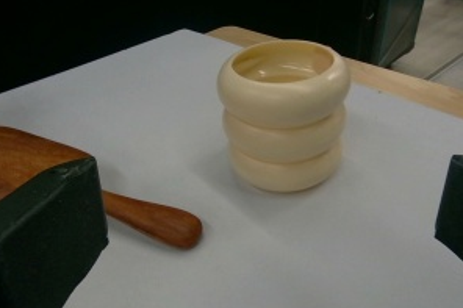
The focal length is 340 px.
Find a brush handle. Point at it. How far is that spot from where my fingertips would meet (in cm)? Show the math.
Where the fingertips would meet: pixel (273, 194), depth ≈ 11.2 cm
Brush handle: pixel (165, 222), depth ≈ 25.2 cm
Forward = object depth - fingertip depth = 25.2 - 11.2 = 14.0 cm
Right of the fingertips ≈ -6.9 cm
Down from the fingertips ≈ 2.9 cm
Total distance = √(forward² + right² + down²) = √(14.0² + (-6.9)² + 2.9²) = 15.9 cm
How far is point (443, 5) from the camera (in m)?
2.767
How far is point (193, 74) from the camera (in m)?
0.486
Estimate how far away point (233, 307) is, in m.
0.219
